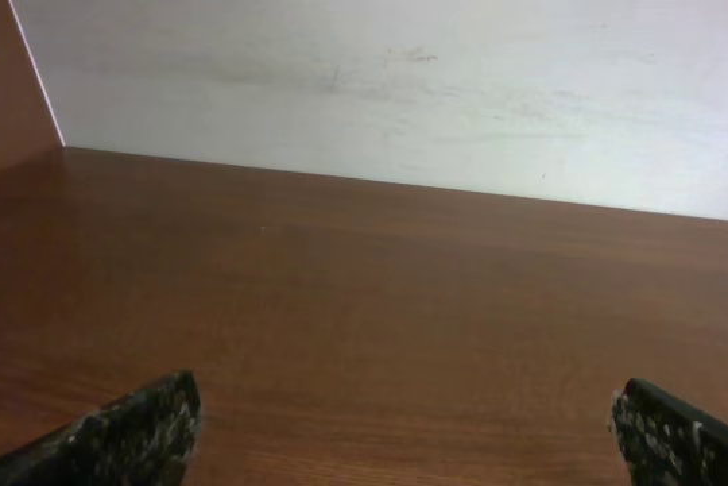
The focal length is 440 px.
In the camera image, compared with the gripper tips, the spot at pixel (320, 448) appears lower.
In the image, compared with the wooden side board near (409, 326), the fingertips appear lower.
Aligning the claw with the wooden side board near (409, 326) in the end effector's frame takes 0.7cm left and 15.1cm down.
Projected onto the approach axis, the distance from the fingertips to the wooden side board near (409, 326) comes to 22.9cm.
